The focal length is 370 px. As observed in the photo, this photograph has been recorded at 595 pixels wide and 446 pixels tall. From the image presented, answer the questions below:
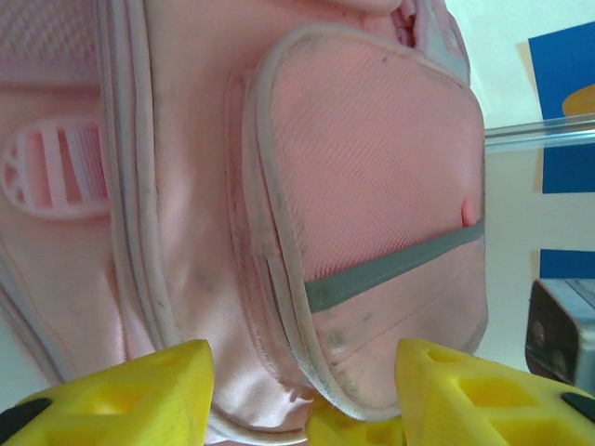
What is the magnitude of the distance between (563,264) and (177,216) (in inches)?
30.09

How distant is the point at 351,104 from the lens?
0.143 metres

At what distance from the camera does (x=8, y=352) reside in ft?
0.501

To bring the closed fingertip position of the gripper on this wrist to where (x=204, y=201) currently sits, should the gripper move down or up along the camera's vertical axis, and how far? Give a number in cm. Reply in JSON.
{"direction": "up", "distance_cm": 4.2}

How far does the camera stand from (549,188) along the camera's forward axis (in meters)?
0.709

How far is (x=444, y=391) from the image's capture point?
2.56 inches

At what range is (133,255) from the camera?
0.115 m

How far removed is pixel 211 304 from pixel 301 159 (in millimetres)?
59

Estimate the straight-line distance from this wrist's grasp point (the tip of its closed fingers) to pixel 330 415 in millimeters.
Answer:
74

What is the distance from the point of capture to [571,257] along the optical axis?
0.661 metres

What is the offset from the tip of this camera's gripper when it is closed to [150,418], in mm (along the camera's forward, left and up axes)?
(-35, 26, 3)

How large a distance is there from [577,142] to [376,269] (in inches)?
29.98

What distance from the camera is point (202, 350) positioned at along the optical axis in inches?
3.37

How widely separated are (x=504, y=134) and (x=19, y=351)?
2.803 feet

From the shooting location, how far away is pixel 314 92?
0.422 ft

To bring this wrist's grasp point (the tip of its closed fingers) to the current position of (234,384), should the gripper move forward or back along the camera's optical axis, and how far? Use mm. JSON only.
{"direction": "forward", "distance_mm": 43}

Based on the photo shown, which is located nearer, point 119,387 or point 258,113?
point 119,387

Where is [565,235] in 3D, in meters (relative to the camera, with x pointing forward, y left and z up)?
(0.675, -0.500, -0.024)

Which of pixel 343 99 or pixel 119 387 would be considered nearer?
pixel 119 387

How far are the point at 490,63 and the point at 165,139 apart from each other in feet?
2.030

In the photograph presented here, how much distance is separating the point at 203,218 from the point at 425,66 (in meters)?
0.143

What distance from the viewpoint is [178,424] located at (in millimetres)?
71

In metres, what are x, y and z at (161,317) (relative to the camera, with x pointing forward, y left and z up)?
(0.117, 0.044, -0.030)

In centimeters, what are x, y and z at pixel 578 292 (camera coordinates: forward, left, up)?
(13.3, -10.3, -2.6)

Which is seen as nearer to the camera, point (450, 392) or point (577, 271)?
point (450, 392)

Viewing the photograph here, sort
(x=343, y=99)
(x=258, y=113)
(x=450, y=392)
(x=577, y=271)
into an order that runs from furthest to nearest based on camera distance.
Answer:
(x=577, y=271)
(x=343, y=99)
(x=258, y=113)
(x=450, y=392)

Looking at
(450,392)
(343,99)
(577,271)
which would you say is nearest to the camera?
(450,392)
